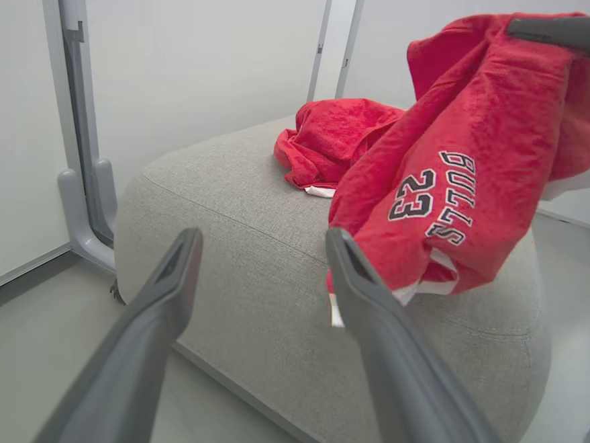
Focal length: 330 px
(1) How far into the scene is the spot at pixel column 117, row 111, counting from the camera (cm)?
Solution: Roughly 66.4 cm from the viewpoint.
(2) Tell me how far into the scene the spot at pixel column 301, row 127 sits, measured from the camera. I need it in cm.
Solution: It's roughly 44.5 cm from the lens.
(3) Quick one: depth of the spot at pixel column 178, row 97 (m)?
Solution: 0.799 m or so.
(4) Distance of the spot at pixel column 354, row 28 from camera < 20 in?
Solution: nope
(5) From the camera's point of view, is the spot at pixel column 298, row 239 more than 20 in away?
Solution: nope
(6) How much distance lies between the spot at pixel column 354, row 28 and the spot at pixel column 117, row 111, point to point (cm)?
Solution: Estimated: 101.2 cm.
